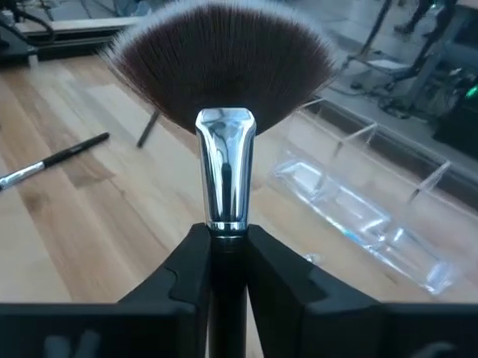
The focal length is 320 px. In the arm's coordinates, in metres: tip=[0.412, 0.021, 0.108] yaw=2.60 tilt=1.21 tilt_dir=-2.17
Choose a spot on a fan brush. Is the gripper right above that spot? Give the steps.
Fan brush: pixel (224, 74)
Going straight down, the gripper lands at: (227, 235)
Error right in the picture: about -0.010 m
Error up in the picture: about 0.020 m
Picture right, in the arm's axes = (cos(yaw), sin(yaw)) = (cos(2.60), sin(2.60)) = (-0.857, 0.516)
Picture up, in the arm's axes = (-sin(yaw), cos(yaw)) = (-0.516, -0.857)
Move = error right * picture right + error up * picture up = -0.010 * (-0.857, 0.516) + 0.020 * (-0.516, -0.857) = (-0.002, -0.022) m
New position = tip + move = (0.412, 0.021) + (-0.002, -0.022) = (0.410, -0.001) m
Length of the move = sqrt((-0.002)^2 + (-0.022)^2) = 0.022 m
Lined up (within 0.02 m)? 0.022 >= 0.02, so no
